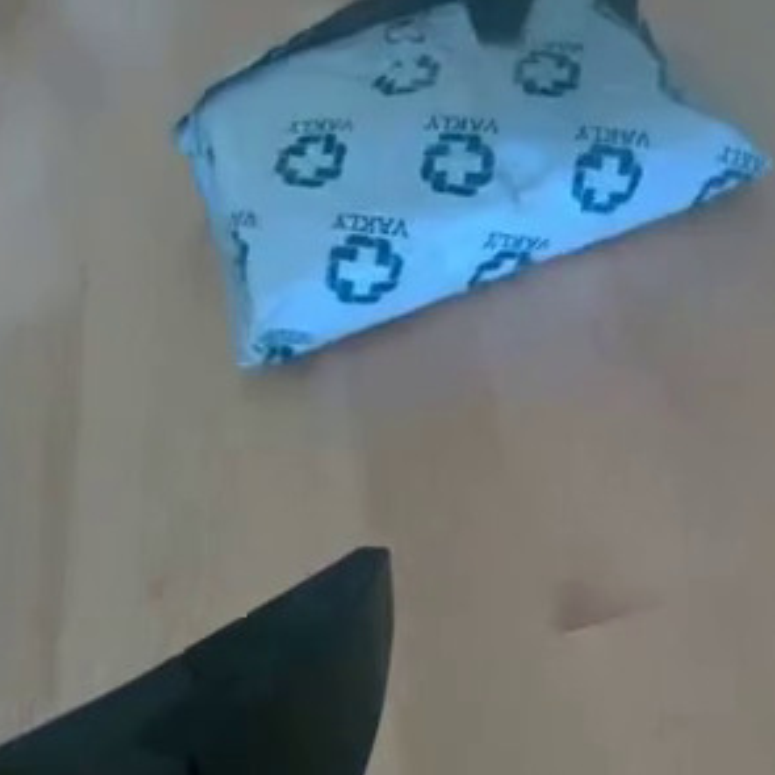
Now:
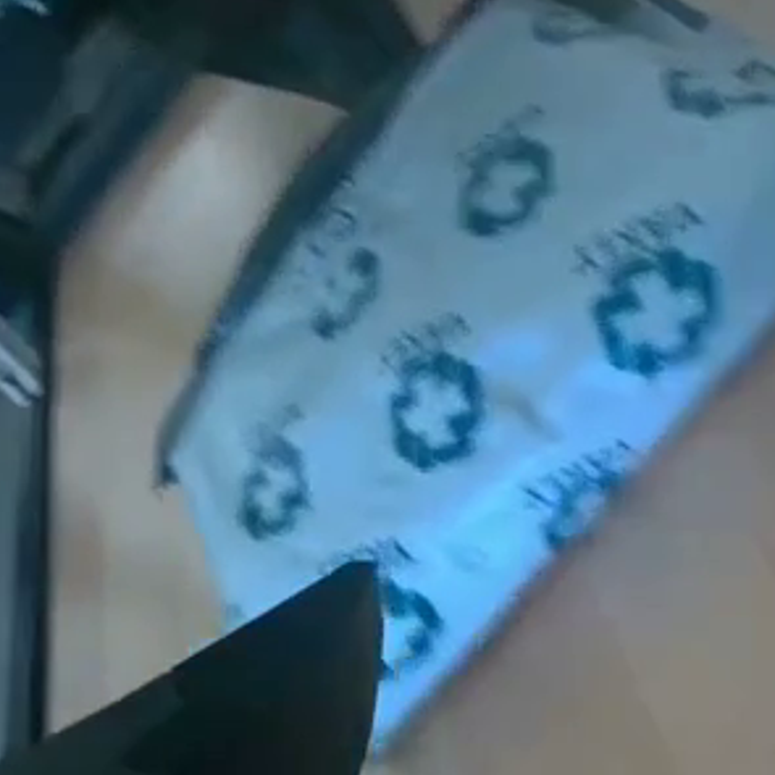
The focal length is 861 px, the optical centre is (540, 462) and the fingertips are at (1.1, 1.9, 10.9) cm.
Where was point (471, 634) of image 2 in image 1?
[407, 309]
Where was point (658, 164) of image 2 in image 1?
[637, 108]
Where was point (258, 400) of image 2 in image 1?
[312, 105]
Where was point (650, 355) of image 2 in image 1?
[590, 199]
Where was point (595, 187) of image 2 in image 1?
[600, 102]
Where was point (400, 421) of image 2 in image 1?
[430, 160]
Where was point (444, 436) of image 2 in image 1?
[458, 180]
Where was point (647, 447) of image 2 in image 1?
[553, 253]
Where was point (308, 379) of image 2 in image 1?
[362, 109]
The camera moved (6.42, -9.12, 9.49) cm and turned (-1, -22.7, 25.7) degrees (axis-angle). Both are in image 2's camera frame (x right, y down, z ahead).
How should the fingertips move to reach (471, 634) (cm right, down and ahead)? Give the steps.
Same point in image 1: (407, 309)
Lens distortion: small
With the camera's turn undone = (407, 309) rotated by (1, 22.7, -25.7) degrees = (684, 290)
Shift in y = 290 − 634 = -344 px
Pixels from centre = 290 − 462 = -172 px
Depth = (focal length × move down − pixels from centre × move ahead) / shift = (861 × (-9.12) − (-172) × 9.49) / (-344) = (-7852.32 − (-1632.28)) / (-344) = -6220.04 / (-344) = 18.1 cm
Right of the camera = (x − centre x) × depth / focal length = (471 − 540) × 18.1 / 861 = -1.5 cm
Down from the camera = (y − centre y) × depth / focal length = (634 − 462) × 18.1 / 861 = 3.6 cm
Offset = (right, down, depth) − fingertips = (-1.5, 3.6, 18.1) − (1.1, 1.9, 10.9) = (-2.6, 1.7, 7.2) cm
If I closed now, would that point be between the fingertips? no
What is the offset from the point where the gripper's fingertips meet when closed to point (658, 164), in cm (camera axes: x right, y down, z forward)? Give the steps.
Same point in image 1: (637, 108)
Lens distortion: small
With the camera's turn undone = (637, 108) rotated by (1, 22.7, -25.7) degrees = (812, -31)
Shift in y = -31 − 164 = -195 px
Pixels from centre = -31 − 462 = -493 px
Depth = (focal length × move down − pixels from centre × move ahead) / shift = (861 × (-9.12) − (-493) × 9.49) / (-195) = (-7852.32 − (-4678.57)) / (-195) = -3173.75 / (-195) = 16.3 cm
Right of the camera = (x − centre x) × depth / focal length = (658 − 540) × 16.3 / 861 = 2.2 cm
Down from the camera = (y − centre y) × depth / focal length = (164 − 462) × 16.3 / 861 = -5.6 cm
Offset = (right, down, depth) − fingertips = (2.2, -5.6, 16.3) − (1.1, 1.9, 10.9) = (1.1, -7.5, 5.4) cm
If I closed now, would that point be between the fingertips? no
